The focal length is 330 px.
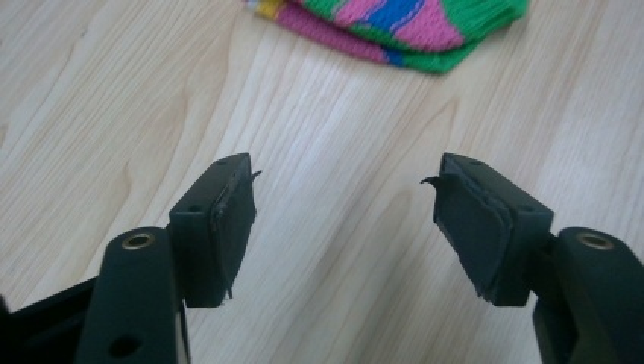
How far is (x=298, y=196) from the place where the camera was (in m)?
0.15

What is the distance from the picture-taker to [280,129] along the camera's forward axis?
0.16 metres

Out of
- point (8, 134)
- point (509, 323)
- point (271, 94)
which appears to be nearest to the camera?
point (509, 323)

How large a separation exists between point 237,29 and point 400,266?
0.512 feet

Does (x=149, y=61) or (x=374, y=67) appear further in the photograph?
(x=149, y=61)

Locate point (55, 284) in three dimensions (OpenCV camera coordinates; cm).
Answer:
(-12.4, 4.8, 15.2)

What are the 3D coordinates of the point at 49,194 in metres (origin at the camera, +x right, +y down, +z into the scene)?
(-0.143, 0.007, 0.171)

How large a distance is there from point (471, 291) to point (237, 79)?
0.15 metres

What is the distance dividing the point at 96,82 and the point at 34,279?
0.370ft

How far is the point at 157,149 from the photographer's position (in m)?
0.17

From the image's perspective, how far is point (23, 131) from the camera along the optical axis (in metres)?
0.19

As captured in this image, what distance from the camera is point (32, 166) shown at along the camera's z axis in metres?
0.18

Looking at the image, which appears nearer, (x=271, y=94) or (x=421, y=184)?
(x=421, y=184)

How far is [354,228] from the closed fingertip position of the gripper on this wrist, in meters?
0.03

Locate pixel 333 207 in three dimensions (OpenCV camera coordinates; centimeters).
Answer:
(0.5, 1.1, 14.2)

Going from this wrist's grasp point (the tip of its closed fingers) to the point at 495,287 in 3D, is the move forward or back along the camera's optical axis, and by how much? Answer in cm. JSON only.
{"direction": "back", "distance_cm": 3.3}

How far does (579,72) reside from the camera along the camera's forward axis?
14.3 cm

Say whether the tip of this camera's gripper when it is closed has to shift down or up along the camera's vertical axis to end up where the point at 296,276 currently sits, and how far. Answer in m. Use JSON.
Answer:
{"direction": "down", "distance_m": 0.037}

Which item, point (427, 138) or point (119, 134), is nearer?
point (427, 138)

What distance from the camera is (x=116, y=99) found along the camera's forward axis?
186mm

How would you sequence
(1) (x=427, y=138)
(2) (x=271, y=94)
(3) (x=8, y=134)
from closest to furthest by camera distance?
(1) (x=427, y=138), (2) (x=271, y=94), (3) (x=8, y=134)

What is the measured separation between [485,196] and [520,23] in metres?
0.12

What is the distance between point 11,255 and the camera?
0.16m

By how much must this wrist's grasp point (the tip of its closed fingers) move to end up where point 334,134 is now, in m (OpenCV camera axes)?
(-0.004, -0.024, 0.042)

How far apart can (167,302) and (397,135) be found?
118 mm

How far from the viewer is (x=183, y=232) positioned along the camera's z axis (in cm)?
7.3
